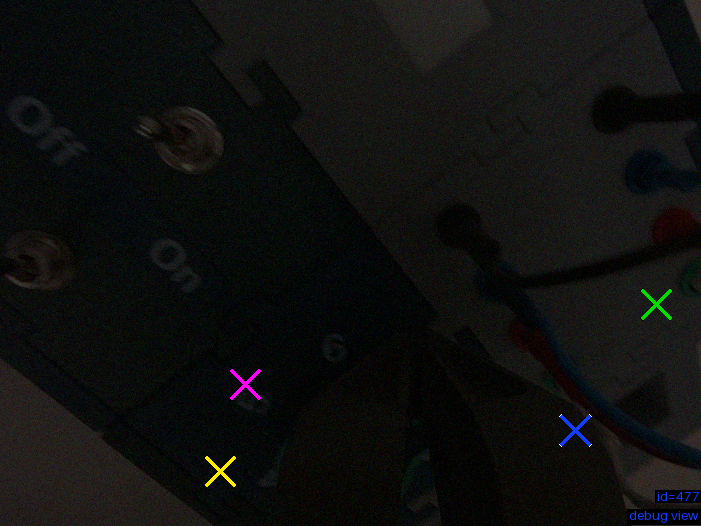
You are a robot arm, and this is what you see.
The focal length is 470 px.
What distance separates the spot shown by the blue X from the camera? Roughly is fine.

approx. 7 cm

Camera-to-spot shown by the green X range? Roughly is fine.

approx. 15 cm

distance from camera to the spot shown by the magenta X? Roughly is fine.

approx. 15 cm

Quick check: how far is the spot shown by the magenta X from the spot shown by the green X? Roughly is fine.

approx. 14 cm

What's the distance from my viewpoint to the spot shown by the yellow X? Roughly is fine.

approx. 16 cm

